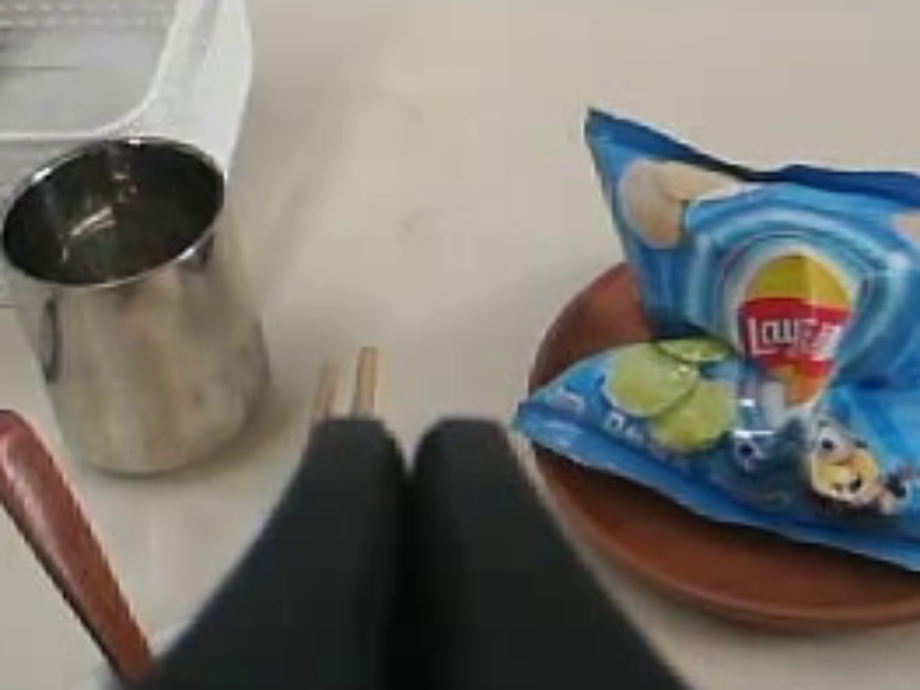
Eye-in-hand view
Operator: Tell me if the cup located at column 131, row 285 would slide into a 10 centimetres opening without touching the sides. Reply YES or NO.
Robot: YES
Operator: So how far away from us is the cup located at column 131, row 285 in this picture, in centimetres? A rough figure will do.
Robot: 45
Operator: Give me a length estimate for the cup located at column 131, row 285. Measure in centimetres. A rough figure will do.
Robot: 10
